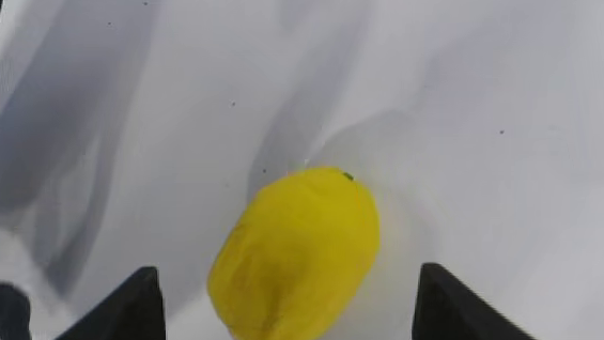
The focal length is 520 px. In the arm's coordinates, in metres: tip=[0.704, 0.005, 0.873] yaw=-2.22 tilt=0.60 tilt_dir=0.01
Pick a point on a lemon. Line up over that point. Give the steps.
Lemon: pixel (295, 258)
Spot straight below the gripper: (344, 274)
Offset right in the image ≈ -0.013 m
Offset up in the image ≈ 0.006 m
Image right, in the arm's axes = (cos(yaw), sin(yaw)) = (cos(-2.22), sin(-2.22)) = (-0.605, -0.797)
Image up, in the arm's axes = (-sin(yaw), cos(yaw)) = (0.797, -0.605)
Move = offset right · image right + offset up · image up = -0.013 · (-0.605, -0.797) + 0.006 · (0.797, -0.605) = (0.013, 0.007) m
Target = tip + move = (0.704, 0.005) + (0.013, 0.007) = (0.717, 0.012) m
Length of the move = √(0.013² + 0.007²) = 0.015 m
Lined up already (within 0.02 m)? 0.015 < 0.02, so yes
